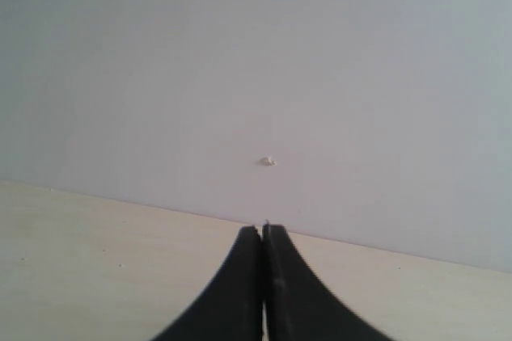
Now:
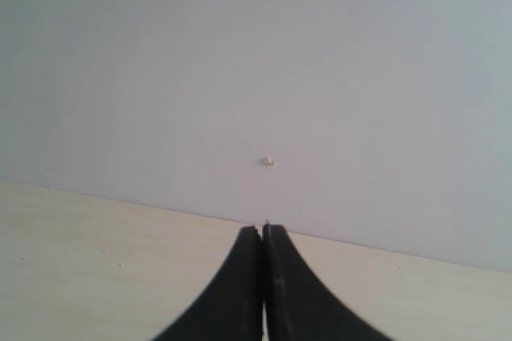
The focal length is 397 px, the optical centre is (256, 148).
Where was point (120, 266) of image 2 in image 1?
[120, 266]
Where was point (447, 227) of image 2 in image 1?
[446, 226]
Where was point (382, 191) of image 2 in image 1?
[382, 191]
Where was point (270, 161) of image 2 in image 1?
[270, 160]
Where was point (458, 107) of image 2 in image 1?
[457, 107]
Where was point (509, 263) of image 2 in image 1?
[508, 262]
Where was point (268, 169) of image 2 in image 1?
[268, 169]
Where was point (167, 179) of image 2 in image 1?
[166, 179]
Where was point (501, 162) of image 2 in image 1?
[500, 162]
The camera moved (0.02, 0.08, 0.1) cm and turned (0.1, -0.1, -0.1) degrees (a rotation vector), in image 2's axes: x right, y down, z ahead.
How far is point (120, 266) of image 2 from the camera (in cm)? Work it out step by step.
In image 1: (120, 266)
Lens distortion: small
With the camera's turn undone = (120, 266) rotated by (-0.1, 0.1, 0.1) degrees = (120, 266)
Parallax in x = 120 - 120 = 0 px, too small to triangulate
Depth by eye ≈ 50.0 cm
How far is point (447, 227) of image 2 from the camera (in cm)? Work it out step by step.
In image 1: (446, 226)
Lens distortion: small
With the camera's turn undone = (446, 226) rotated by (-0.1, 0.1, 0.1) degrees = (447, 227)
Parallax in x = 447 - 447 = 0 px, too small to triangulate
Depth by eye ≈ 71.3 cm
